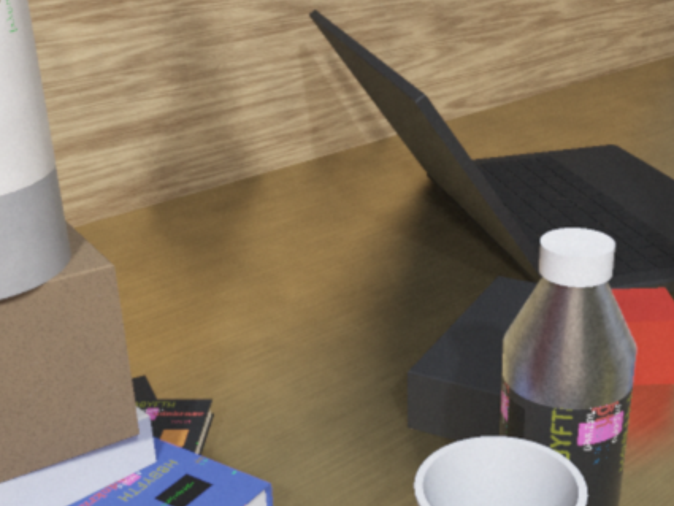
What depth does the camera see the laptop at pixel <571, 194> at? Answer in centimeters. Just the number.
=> 84.7
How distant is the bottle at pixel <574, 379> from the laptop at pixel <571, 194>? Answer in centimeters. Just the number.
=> 48.2
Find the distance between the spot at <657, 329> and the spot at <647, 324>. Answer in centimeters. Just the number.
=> 0.7
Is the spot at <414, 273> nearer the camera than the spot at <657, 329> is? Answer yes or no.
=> no
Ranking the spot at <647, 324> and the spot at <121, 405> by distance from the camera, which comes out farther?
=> spot at <647, 324>
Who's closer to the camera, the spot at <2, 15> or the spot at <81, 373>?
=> spot at <2, 15>
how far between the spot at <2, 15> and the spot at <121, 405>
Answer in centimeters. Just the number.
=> 16.9
